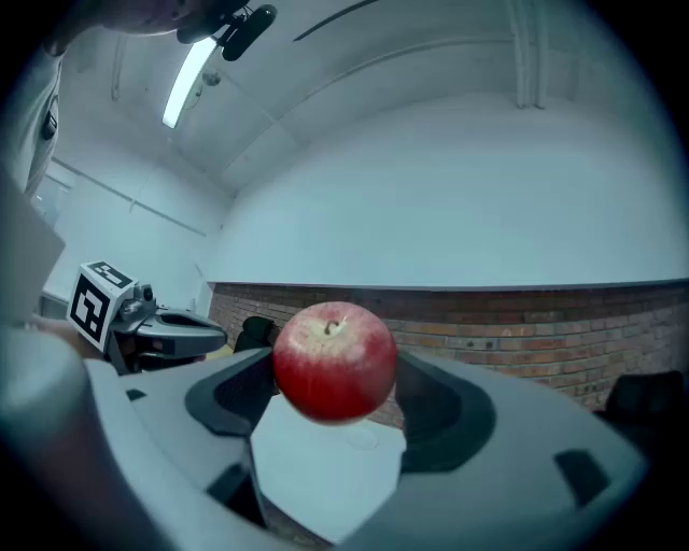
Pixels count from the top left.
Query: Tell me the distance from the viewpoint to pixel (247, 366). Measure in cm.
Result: Around 6.0 cm.
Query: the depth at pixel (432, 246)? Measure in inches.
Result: Around 24.7 in.
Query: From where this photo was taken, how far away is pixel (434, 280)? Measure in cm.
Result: Around 59.1 cm.
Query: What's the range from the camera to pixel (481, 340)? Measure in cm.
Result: Around 53.7 cm.
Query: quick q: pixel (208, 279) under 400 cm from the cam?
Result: Yep.
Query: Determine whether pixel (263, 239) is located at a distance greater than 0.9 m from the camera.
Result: Yep.
